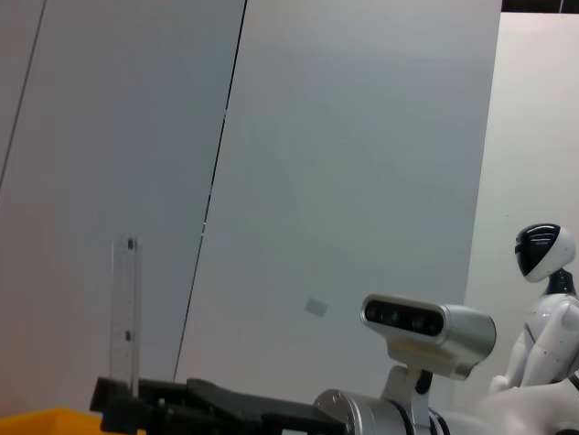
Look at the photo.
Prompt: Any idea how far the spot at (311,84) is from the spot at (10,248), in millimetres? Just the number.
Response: 523

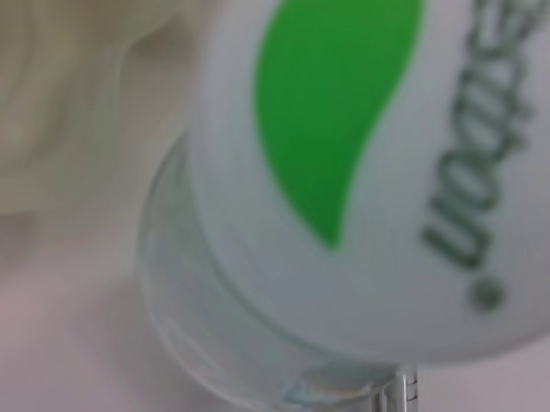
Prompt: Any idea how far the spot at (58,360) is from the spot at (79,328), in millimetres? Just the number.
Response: 14

